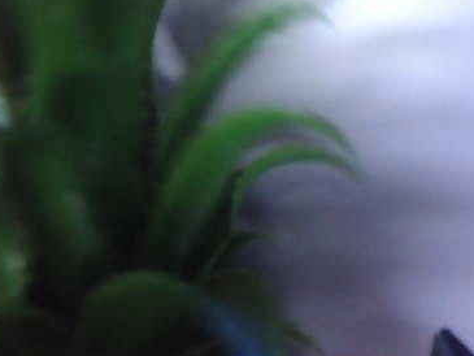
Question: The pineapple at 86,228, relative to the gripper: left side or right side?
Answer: left

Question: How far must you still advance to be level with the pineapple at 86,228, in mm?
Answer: 13 mm

